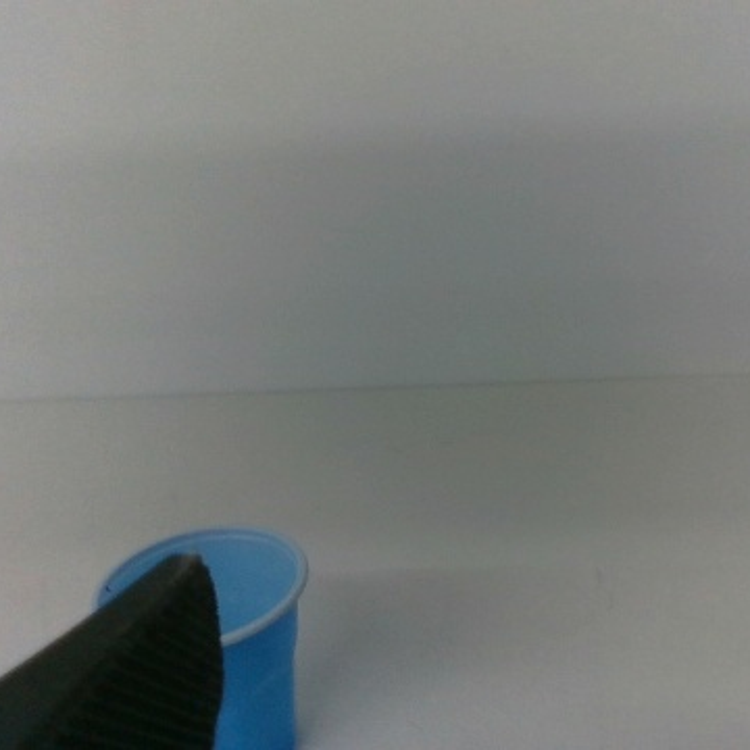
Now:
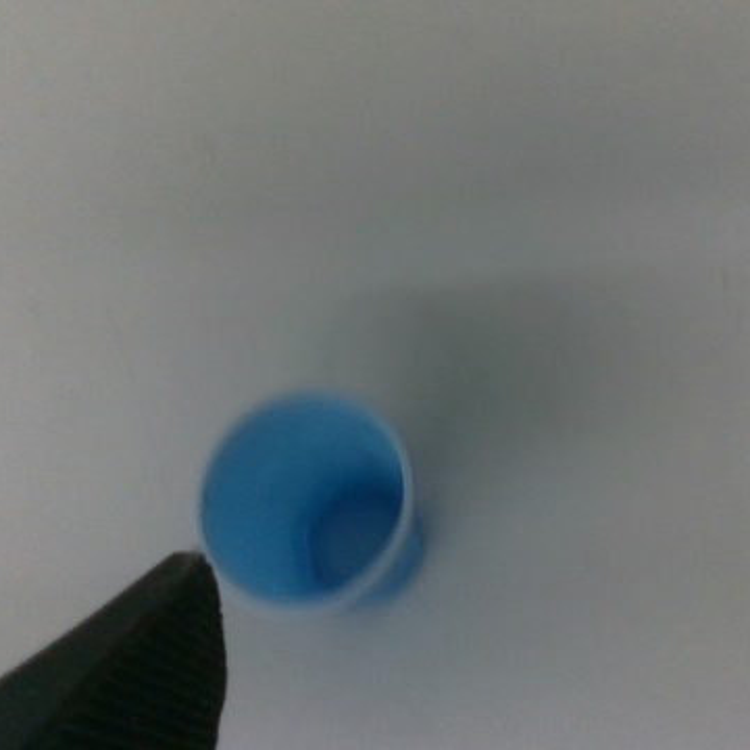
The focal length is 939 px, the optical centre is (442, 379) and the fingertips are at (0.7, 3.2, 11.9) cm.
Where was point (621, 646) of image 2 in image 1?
out of view
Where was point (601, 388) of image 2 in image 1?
[487, 639]
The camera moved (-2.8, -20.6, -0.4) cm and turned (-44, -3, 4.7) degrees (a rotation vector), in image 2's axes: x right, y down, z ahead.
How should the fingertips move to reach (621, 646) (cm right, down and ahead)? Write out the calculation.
Match in image 1: out of view, so can't triangulate
Depth by eye ~ 33.9 cm
Right of the camera = (x - centre x) * depth / focal length = (621 - 442) * 33.9 / 939 = 6.5 cm
Down from the camera = (y - centre y) * depth / focal length = (646 - 379) * 33.9 / 939 = 9.6 cm
From the fingertips = (right, down, depth) - fingertips = (6.5, 9.6, 33.9) - (0.7, 3.2, 11.9) = (5.8, 6.4, 22.0) cm
Between the fingers? no
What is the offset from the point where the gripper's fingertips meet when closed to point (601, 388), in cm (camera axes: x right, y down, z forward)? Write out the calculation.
Match in image 1: (487, 639)
Lens distortion: small
Corrected for the turn = (487, 639) rotated by (44, 3, -4.7) degrees = (536, -139)
Shift in y = -139 - 388 = -527 px
Pixels from centre = -139 - 379 = -518 px
Depth = (focal length * move down - pixels from centre * move ahead) / shift = (939 * (-20.6) - (-518) * (-0.4)) / (-527) = (-19343.4 - 207.2) / (-527) = -19550.6 / (-527) = 37.1 cm
Right of the camera = (x - centre x) * depth / focal length = (601 - 442) * 37.1 / 939 = 6.3 cm
Down from the camera = (y - centre y) * depth / focal length = (388 - 379) * 37.1 / 939 = 0.4 cm
From the fingertips = (right, down, depth) - fingertips = (6.3, 0.4, 37.1) - (0.7, 3.2, 11.9) = (5.6, -2.8, 25.2) cm
Between the fingers? no
